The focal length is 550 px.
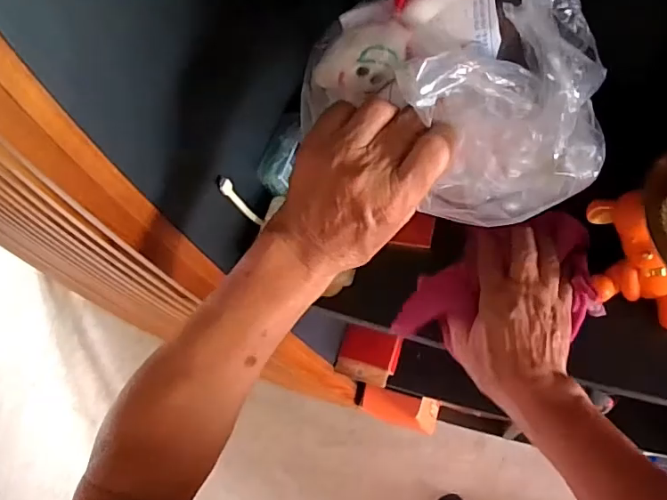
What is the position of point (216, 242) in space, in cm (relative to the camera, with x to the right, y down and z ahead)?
(-11.1, -0.7, 50.7)

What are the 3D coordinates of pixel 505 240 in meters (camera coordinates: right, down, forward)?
(0.155, -0.009, 0.478)

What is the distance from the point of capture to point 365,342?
898 millimetres

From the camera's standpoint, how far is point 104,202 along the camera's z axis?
353 millimetres

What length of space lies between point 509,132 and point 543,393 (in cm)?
20.6

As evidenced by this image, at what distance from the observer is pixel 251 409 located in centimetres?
147.7

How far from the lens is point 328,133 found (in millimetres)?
326

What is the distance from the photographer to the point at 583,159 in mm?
311

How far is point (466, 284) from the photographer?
1.561ft

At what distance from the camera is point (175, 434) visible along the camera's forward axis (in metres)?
0.329

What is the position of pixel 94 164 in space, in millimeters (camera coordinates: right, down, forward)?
(-162, -56, 336)

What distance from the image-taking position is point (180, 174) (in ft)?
1.425

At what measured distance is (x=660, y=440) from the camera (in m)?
0.763
